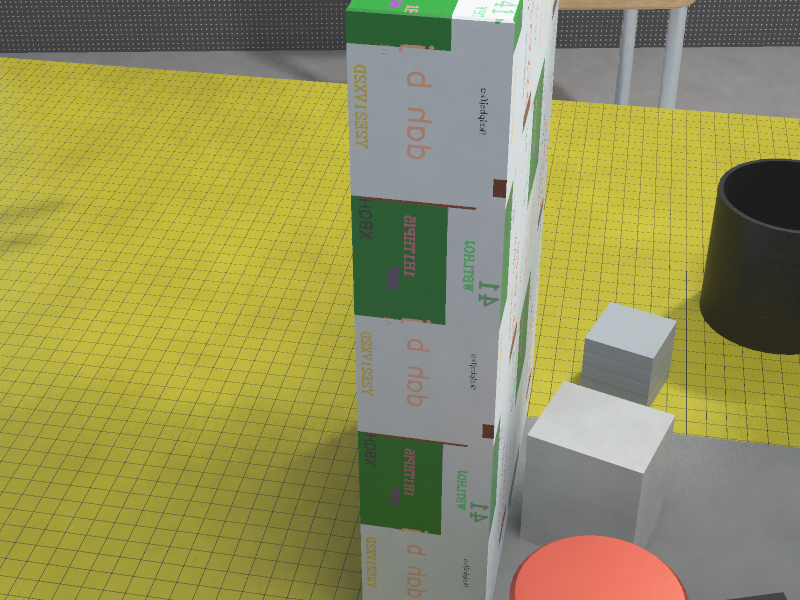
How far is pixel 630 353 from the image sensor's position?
71.5cm

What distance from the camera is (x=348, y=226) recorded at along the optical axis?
904 mm

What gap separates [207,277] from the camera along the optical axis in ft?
2.79

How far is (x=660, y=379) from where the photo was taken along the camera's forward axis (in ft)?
2.44

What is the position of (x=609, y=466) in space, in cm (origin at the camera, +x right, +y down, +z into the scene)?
(9.8, 7.8, 59.4)

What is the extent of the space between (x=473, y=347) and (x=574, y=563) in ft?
0.31

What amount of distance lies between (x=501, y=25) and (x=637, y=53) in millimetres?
2610

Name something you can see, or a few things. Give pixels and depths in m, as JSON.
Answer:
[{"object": "cube", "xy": [628, 354], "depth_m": 0.716}]

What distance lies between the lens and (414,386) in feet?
1.67

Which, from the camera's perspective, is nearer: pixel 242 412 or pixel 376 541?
pixel 376 541

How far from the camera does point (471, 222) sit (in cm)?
45.9

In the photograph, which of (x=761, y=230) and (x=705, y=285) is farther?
(x=705, y=285)

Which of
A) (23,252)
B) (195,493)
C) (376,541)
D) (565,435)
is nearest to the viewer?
(376,541)

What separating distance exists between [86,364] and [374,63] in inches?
15.96

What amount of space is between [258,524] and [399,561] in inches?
4.73

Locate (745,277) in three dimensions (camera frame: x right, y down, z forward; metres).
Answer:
(0.207, -0.013, 0.761)

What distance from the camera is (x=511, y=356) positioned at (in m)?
0.56

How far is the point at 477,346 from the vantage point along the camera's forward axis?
49.0 cm
